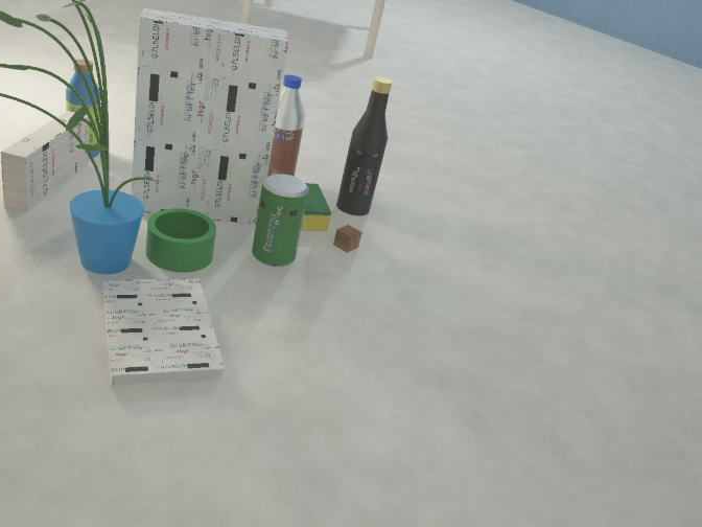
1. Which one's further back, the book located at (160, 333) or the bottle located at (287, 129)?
bottle
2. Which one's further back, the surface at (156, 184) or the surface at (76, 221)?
surface at (156, 184)
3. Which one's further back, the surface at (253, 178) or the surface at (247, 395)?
surface at (253, 178)
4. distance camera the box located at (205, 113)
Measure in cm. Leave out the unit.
100.1
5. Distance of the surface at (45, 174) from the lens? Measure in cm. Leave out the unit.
102.7
